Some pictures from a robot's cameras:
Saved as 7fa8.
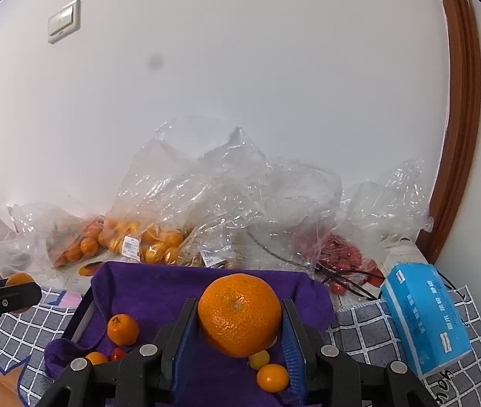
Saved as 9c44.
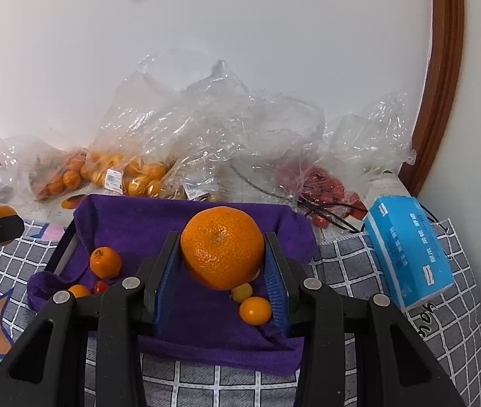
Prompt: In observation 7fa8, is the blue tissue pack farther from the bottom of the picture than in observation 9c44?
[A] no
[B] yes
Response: [A] no

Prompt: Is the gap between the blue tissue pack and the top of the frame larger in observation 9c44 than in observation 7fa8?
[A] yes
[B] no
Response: [B] no

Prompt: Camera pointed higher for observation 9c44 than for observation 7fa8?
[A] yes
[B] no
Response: [B] no

